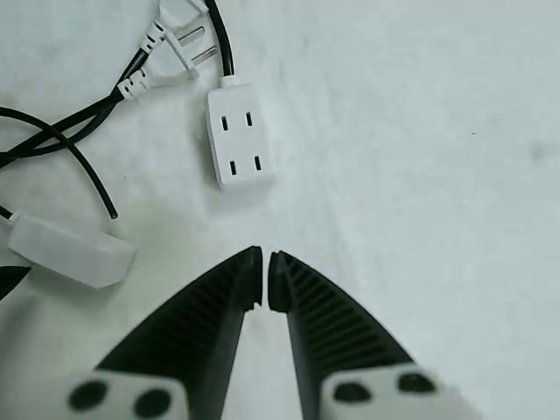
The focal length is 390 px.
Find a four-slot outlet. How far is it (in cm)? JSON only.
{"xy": [237, 135], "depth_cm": 18.9}
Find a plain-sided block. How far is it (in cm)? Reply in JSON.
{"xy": [69, 249], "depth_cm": 18.7}
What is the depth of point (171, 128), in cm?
20.9
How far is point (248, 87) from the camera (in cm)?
19.1
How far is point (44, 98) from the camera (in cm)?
20.8
